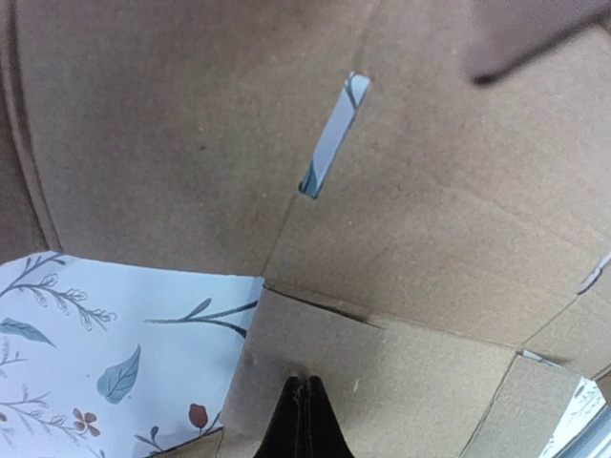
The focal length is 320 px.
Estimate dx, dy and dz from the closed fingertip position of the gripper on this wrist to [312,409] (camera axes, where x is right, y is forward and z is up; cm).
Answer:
(0.2, -2.0, 0.6)

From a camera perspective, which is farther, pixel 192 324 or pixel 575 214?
pixel 192 324

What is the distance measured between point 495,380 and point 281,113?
12.4cm

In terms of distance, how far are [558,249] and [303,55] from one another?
9.2 centimetres

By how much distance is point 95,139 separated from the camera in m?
0.07

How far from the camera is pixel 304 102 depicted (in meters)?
0.07

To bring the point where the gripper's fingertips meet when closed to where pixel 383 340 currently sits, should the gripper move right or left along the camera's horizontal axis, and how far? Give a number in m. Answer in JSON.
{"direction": "right", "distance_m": 0.026}

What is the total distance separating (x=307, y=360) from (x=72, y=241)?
8.7 centimetres

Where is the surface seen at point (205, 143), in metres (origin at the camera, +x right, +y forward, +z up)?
(-0.023, 0.074, 0.019)

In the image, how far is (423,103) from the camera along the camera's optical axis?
6.8cm

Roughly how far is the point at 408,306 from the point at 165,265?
0.257 ft

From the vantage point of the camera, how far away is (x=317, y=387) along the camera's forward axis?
3.27 inches

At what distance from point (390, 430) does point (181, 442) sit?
80 mm

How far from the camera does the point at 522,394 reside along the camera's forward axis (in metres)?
0.10

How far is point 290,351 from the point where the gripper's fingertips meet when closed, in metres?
0.01

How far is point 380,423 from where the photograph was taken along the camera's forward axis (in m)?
0.10

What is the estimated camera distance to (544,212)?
7.5 cm

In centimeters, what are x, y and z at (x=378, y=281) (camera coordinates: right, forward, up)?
(2.2, 9.4, -1.7)

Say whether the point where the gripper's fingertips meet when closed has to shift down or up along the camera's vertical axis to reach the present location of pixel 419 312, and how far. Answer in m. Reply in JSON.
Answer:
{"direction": "up", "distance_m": 0.024}

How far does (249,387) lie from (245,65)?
0.10m

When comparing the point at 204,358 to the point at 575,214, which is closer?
the point at 575,214

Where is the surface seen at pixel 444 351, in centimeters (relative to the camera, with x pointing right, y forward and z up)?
(5.0, 10.2, -4.5)

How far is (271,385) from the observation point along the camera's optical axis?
9.8 centimetres

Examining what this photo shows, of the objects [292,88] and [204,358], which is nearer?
[292,88]

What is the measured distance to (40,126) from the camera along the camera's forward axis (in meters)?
0.07
